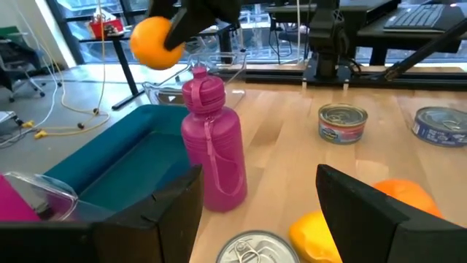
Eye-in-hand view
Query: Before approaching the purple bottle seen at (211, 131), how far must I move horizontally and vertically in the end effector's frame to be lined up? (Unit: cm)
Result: Left: 4 cm / down: 3 cm.
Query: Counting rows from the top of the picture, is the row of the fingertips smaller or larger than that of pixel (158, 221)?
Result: Smaller.
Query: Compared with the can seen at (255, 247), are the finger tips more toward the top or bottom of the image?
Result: Top.
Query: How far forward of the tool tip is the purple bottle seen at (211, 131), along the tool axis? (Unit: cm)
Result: 15 cm.
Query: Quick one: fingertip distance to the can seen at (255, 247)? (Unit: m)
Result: 0.18 m.
